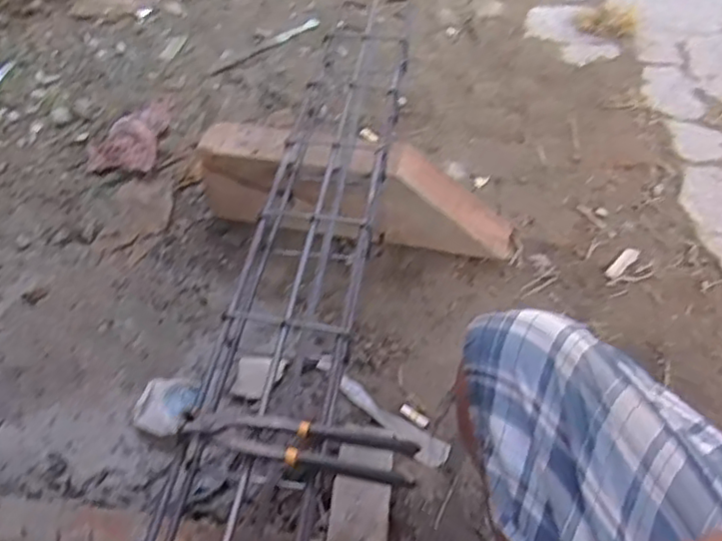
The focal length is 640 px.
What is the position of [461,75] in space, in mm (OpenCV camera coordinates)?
(199, -387, 1275)

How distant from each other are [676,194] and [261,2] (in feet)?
3.102

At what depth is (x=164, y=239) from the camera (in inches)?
40.76

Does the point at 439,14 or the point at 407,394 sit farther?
the point at 439,14

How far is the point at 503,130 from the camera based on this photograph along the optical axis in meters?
1.168

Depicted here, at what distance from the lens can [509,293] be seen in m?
0.980

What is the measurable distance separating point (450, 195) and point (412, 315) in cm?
19.0

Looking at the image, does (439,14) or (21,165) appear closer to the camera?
(21,165)

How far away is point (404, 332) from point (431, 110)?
0.484 metres

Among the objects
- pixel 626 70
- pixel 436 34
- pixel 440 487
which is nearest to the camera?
pixel 440 487

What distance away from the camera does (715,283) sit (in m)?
0.961

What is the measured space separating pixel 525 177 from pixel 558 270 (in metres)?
0.186

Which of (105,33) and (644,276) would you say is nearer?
(644,276)

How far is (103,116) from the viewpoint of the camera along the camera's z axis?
119.9 cm

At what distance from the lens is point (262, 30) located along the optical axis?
1.364m

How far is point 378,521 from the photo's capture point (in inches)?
26.83

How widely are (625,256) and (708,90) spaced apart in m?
0.474

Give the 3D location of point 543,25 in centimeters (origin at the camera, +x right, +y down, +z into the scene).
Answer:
(37.2, -50.1, 132.1)

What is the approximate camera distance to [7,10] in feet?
4.748

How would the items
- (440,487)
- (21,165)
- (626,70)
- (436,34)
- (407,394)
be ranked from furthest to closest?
(436,34) > (626,70) > (21,165) > (407,394) > (440,487)

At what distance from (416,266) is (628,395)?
0.525m

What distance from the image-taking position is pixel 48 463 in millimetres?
803

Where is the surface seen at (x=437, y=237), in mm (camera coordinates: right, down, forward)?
(117, -51, 978)
